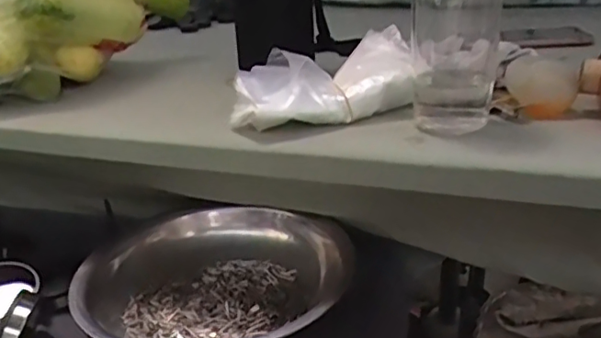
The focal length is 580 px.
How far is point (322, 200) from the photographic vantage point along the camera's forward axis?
0.590m

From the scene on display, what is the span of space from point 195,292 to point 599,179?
0.384 meters

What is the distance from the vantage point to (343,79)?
1.759ft

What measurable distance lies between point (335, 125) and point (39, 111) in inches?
12.90

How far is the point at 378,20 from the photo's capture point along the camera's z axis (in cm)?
106.5

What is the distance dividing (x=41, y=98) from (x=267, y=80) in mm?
287

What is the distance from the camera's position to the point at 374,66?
0.520 metres

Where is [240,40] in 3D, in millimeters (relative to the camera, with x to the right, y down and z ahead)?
(-69, -148, 671)

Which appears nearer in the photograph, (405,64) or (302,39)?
(405,64)

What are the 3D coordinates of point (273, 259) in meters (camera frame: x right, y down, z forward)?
(-0.030, 0.099, 0.635)

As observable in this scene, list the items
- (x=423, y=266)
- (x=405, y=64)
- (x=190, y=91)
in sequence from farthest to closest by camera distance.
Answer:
(x=423, y=266), (x=190, y=91), (x=405, y=64)

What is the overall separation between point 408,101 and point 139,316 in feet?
1.067

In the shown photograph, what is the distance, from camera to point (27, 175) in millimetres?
839

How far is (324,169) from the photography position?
0.463 metres

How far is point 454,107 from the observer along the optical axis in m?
0.501

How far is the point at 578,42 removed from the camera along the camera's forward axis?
0.766 metres

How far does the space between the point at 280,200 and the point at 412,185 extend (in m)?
0.211

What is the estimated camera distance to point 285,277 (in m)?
0.608

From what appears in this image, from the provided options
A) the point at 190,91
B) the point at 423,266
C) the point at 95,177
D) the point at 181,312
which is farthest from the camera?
the point at 95,177

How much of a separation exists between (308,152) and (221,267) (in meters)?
0.230

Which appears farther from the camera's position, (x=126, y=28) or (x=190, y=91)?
(x=126, y=28)

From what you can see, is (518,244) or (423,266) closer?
(518,244)

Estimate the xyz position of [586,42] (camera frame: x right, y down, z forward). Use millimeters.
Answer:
(375, -166, 763)
